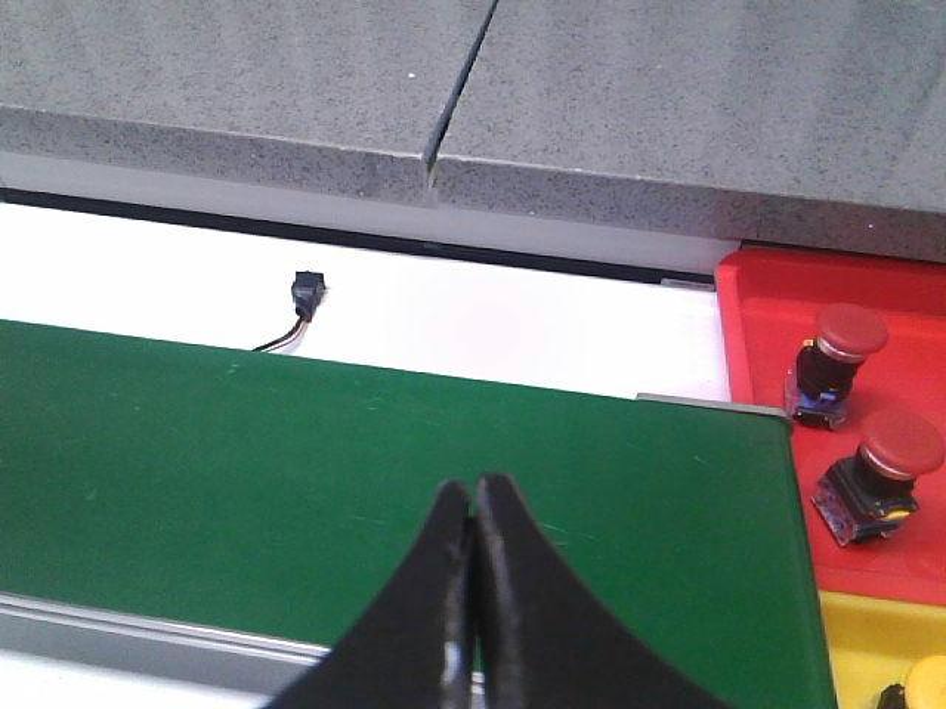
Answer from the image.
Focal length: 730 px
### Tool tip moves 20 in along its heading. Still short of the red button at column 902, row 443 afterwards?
no

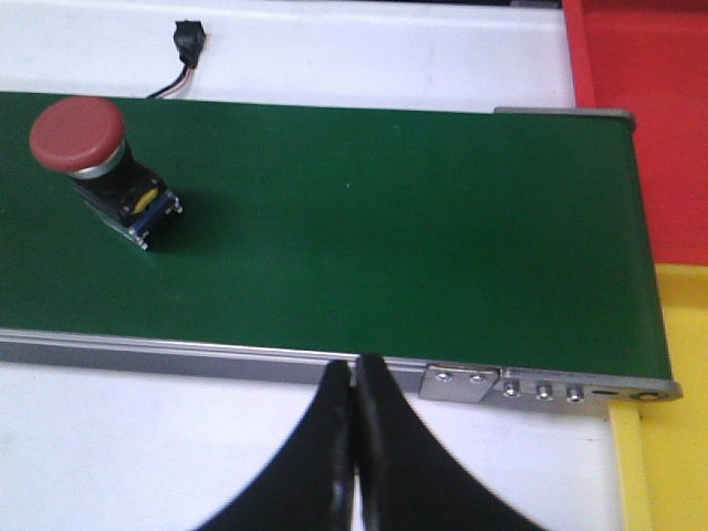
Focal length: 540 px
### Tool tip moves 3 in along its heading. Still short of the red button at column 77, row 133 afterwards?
yes

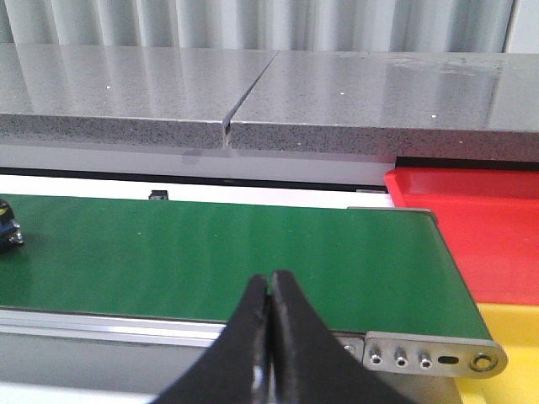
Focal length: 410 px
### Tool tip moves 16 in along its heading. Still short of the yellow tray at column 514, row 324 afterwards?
no

